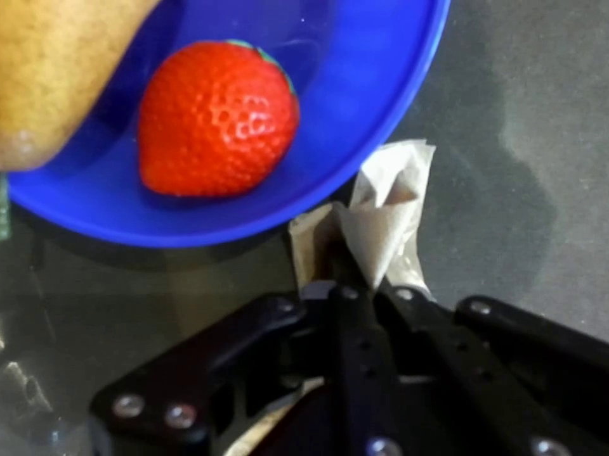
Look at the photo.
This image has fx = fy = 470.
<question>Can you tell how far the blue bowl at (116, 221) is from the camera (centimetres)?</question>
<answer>12.8</answer>
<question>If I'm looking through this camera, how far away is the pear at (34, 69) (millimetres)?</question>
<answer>100</answer>
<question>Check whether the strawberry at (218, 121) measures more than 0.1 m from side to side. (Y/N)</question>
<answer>N</answer>
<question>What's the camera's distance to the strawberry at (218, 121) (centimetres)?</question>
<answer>11.4</answer>
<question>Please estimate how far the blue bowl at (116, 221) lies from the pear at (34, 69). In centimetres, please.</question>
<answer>4.4</answer>
